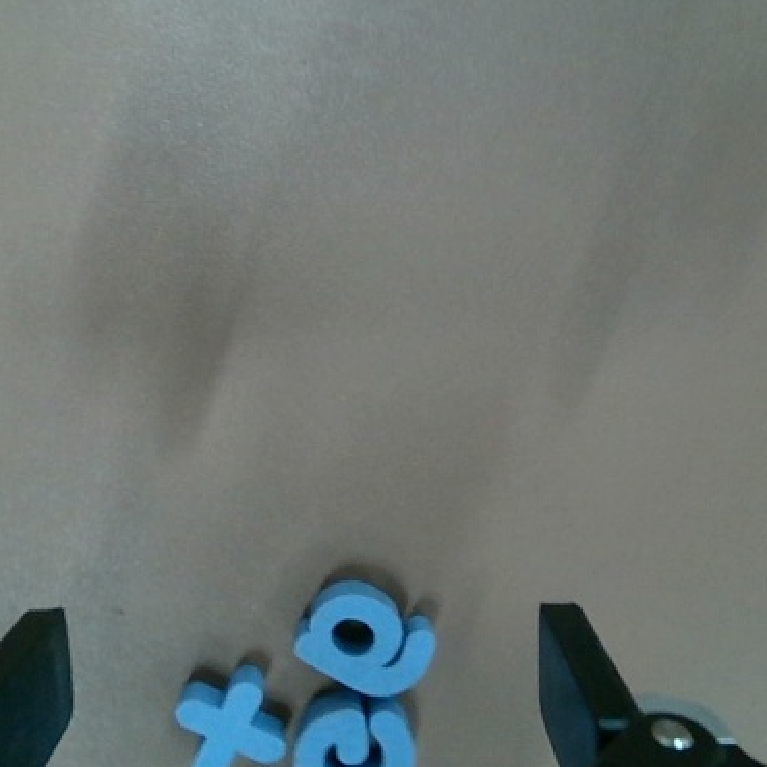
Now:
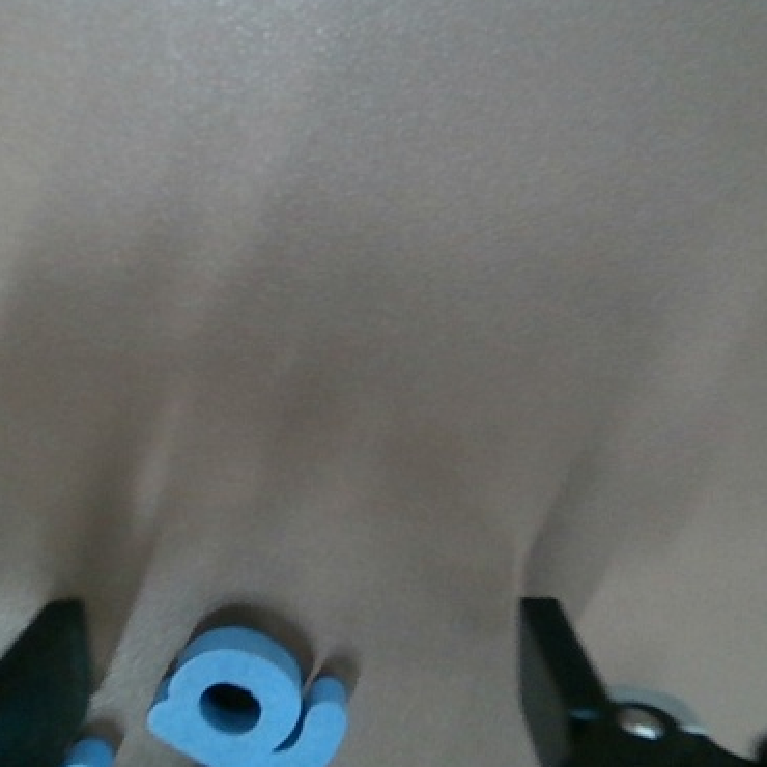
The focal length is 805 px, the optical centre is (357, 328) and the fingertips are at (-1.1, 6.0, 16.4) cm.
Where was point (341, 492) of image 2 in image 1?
[410, 458]
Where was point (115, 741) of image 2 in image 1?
[264, 665]
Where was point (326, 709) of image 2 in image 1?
[421, 635]
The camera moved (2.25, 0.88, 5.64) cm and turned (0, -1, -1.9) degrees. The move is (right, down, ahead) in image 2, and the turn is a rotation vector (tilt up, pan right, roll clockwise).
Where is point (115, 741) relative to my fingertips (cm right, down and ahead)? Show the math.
Match in image 1: (264, 665)
Lens distortion: small
Corrected for the turn = (264, 665) rotated by (0, 1, 1.9) degrees = (267, 661)
Parallax in x = 267 - 115 = 152 px
Pixels from centre = 267 - 357 = -90 px
Depth = (focal length × move right - pixels from centre × move ahead) / parallax = (805 × 2.25 - (-90) × 5.64) / 152 = (1811.25 - (-507.6)) / 152 = 2318.85 / 152 = 15.3 cm
Right of the camera = (x - centre x) × depth / focal length = (115 - 357) × 15.3 / 805 = -4.6 cm
Down from the camera = (y - centre y) × depth / focal length = (741 - 328) × 15.3 / 805 = 7.8 cm
From the fingertips = (right, down, depth) - fingertips = (-4.6, 7.8, 15.3) - (-1.1, 6.0, 16.4) = (-3.5, 1.8, -1.1) cm
Would the fingertips close on that exact spot? maybe
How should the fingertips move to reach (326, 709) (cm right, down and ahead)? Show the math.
Match in image 1: (421, 635)
Lens distortion: small
Corrected for the turn = (421, 635) rotated by (0, 1, 1.9) degrees = (425, 638)
Parallax in x = 425 - 326 = 99 px
Pixels from centre = 425 - 357 = 68 px
Depth = (focal length × move right - pixels from centre × move ahead) / parallax = (805 × 2.25 - 68 × 5.64) / 99 = (1811.25 - 383.52) / 99 = 1427.73 / 99 = 14.4 cm
Right of the camera = (x - centre x) × depth / focal length = (326 - 357) × 14.4 / 805 = -0.6 cm
Down from the camera = (y - centre y) × depth / focal length = (709 - 328) × 14.4 / 805 = 6.8 cm
From the fingertips = (right, down, depth) - fingertips = (-0.6, 6.8, 14.4) - (-1.1, 6.0, 16.4) = (0.5, 0.8, -2.0) cm
Would the fingertips close on that exact spot? yes
